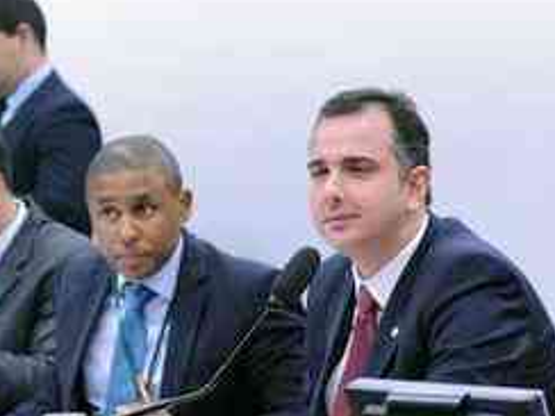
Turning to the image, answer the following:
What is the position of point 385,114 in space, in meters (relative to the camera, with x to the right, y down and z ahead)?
(0.18, -0.15, 3.83)

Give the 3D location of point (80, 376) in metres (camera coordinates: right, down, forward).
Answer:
(-0.39, 0.33, 4.61)

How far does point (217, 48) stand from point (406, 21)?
740 mm

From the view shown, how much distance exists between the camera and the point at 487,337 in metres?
3.55

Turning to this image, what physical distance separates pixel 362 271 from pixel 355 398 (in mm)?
901

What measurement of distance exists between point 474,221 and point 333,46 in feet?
2.32

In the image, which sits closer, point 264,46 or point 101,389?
point 101,389

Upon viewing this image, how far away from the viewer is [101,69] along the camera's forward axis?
7.20 m

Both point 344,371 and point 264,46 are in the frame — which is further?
point 264,46

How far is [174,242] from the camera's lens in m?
4.56

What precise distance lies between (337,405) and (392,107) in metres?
0.50

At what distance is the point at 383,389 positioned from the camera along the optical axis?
2.86 metres

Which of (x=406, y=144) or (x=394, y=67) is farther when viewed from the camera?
(x=394, y=67)

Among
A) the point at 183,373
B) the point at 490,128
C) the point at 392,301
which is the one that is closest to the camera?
the point at 392,301

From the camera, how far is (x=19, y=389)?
15.4ft

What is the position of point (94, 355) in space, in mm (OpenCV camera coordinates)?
(-362, 292, 4626)

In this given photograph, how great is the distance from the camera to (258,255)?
6743mm

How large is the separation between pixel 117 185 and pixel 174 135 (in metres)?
2.46

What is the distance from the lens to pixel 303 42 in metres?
6.61

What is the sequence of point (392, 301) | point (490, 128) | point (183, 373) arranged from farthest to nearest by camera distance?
1. point (490, 128)
2. point (183, 373)
3. point (392, 301)

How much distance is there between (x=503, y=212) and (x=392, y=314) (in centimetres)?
246

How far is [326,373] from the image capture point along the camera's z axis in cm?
383

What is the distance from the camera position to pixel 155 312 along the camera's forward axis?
4563 mm
